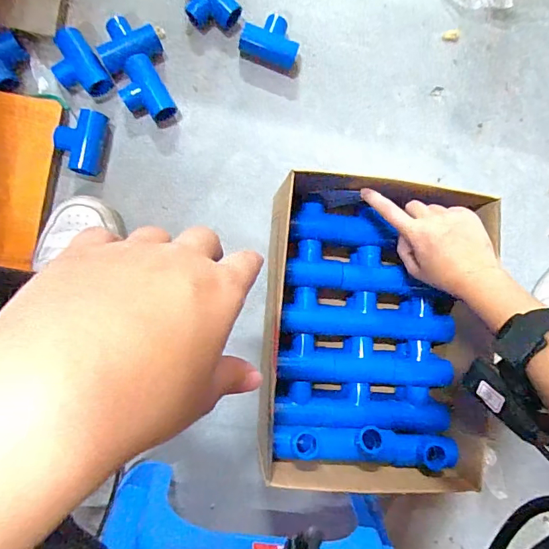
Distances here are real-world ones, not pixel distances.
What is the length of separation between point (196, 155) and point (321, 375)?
0.976 feet

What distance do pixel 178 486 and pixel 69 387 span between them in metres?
0.49

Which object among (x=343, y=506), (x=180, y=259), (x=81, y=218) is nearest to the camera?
(x=180, y=259)

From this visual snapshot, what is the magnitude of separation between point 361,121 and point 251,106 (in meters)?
0.14

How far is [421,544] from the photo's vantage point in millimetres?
562

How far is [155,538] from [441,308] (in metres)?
0.37

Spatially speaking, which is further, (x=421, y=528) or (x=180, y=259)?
(x=421, y=528)

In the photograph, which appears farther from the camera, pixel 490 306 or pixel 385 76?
pixel 385 76

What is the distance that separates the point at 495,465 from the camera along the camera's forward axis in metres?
0.56

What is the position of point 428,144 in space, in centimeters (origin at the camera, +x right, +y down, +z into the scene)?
(19.8, -16.7, 55.3)

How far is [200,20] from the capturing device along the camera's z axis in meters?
0.50

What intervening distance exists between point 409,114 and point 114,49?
35.6 centimetres

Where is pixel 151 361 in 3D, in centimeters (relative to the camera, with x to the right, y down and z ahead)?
(-3.3, 2.3, 11.7)

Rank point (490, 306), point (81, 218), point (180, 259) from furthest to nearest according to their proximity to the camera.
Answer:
point (81, 218), point (490, 306), point (180, 259)

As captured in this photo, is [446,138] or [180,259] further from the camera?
[446,138]

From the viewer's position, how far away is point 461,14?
21.45 inches

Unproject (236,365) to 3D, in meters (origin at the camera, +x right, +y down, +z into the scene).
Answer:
(-0.016, 0.039, 0.189)

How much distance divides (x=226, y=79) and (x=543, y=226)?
1.472 feet

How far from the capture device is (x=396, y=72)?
544 mm

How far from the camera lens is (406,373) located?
488 millimetres

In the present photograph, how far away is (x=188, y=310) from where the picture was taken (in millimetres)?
136

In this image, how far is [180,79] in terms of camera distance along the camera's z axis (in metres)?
0.52

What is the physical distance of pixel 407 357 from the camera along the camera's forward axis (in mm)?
494
